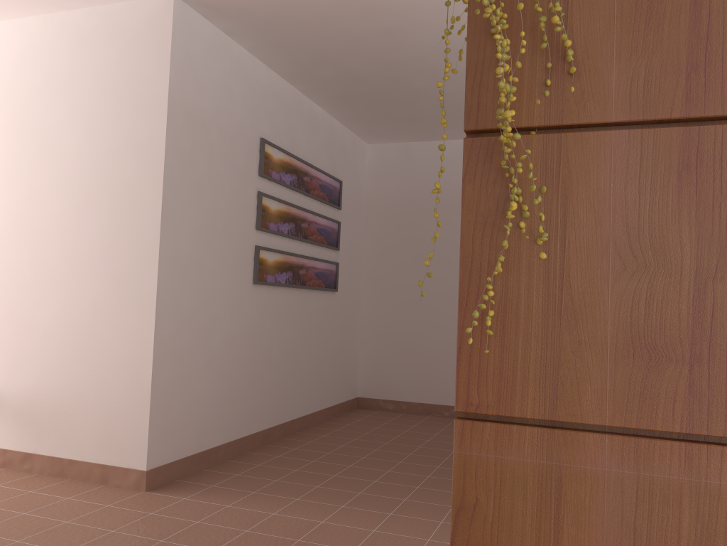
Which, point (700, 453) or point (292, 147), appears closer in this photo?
point (700, 453)

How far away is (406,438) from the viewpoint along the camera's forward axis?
181 inches

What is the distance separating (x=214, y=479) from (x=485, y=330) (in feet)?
9.28

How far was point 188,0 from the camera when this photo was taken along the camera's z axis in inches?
129

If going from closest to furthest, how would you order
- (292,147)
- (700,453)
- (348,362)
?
(700,453), (292,147), (348,362)

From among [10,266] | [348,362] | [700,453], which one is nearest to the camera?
[700,453]

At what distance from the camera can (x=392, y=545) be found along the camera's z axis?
2513mm

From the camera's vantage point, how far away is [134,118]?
128 inches

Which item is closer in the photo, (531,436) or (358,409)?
(531,436)

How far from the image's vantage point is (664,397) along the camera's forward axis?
796 mm

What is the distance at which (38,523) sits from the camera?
2594mm

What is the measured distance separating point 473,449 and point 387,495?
2.46m

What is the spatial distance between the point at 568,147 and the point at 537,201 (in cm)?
10

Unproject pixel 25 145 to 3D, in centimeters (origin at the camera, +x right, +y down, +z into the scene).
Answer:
(-188, -71, 350)

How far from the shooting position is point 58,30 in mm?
3469

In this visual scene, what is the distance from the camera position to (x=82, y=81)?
11.1ft

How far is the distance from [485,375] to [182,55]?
9.71ft

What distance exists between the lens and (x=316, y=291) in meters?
4.98

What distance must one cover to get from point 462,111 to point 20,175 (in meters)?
3.12

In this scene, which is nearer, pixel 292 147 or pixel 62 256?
pixel 62 256

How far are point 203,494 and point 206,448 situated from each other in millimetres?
526

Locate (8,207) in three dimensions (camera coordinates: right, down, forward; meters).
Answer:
(-1.98, -0.36, 3.51)

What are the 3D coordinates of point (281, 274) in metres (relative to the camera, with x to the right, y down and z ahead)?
(-0.57, 0.01, 4.38)
